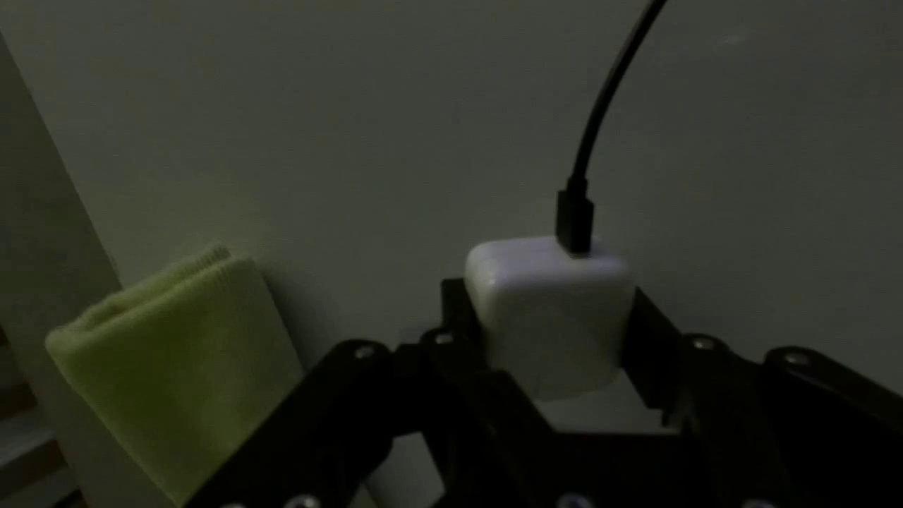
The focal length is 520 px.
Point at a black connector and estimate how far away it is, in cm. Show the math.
Position in the image: (575, 207)
Endpoints: (572, 253), (576, 179)
Span in the image = √((576 - 572)² + (253 - 179)²) = 74 px
Real span ≈ 2.0 cm
Depth = focal length × real span / span in the image = 520 × 2.0 / 74 = 14.1 cm
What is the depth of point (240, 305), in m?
0.232
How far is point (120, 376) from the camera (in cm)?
22.1
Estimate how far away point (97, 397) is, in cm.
22.2
